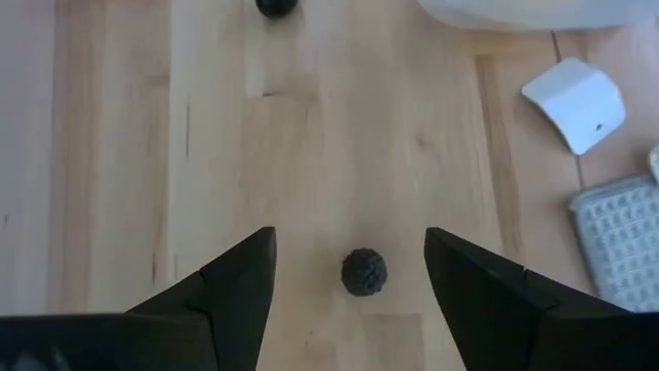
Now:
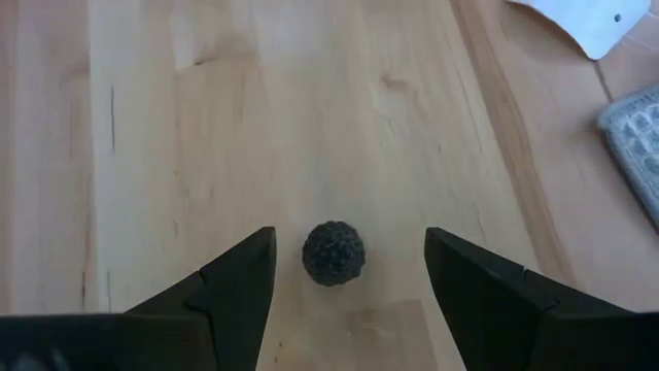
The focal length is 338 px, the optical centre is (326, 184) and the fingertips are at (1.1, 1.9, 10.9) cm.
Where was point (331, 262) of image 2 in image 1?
[364, 280]
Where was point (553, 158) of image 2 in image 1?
[533, 225]
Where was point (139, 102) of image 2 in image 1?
[211, 119]
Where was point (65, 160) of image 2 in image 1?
[144, 159]
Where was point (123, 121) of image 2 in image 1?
[196, 133]
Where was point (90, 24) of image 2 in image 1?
[171, 39]
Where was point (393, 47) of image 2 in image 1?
[428, 115]
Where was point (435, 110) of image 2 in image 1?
[453, 171]
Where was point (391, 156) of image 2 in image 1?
[414, 201]
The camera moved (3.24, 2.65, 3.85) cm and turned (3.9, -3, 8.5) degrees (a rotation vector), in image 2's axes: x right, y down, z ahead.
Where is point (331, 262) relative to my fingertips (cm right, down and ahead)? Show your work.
Match in image 1: (364, 280)
Lens distortion: small
Without the rotation = (364, 280) rotated by (-3.9, 3, -8.5) degrees = (399, 298)
Shift in x = 399 - 331 = 68 px
Pixels from centre = 399 - 326 = 73 px
Depth = (focal length × move right - pixels from centre × move ahead) / shift = (338 × 3.24 - 73 × 3.85) / 68 = (1095.12 - 281.05) / 68 = 814.07 / 68 = 12.0 cm
Right of the camera = (x - centre x) × depth / focal length = (331 - 326) × 12.0 / 338 = 0.2 cm
Down from the camera = (y - centre y) × depth / focal length = (262 - 184) × 12.0 / 338 = 2.8 cm
From the fingertips = (right, down, depth) - fingertips = (0.2, 2.8, 12.0) - (1.1, 1.9, 10.9) = (-0.9, 0.9, 1.1) cm
Between the fingers? maybe
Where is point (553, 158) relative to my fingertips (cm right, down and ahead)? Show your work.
Match in image 1: (533, 225)
Lens distortion: small
Without the rotation = (533, 225) rotated by (-3.9, 3, -8.5) degrees = (566, 216)
Shift in y = 216 - 158 = 58 px
Pixels from centre = 216 - 184 = 32 px
Depth = (focal length × move down - pixels from centre × move ahead) / shift = (338 × 2.65 - 32 × 3.85) / 58 = (895.7 - 123.2) / 58 = 772.5 / 58 = 13.3 cm
Right of the camera ≈ 9.1 cm
Down from the camera ≈ -1.1 cm
From the fingertips = (right, down, depth) - fingertips = (9.1, -1.1, 13.3) - (1.1, 1.9, 10.9) = (8.0, -3.0, 2.4) cm
Between the fingers? no
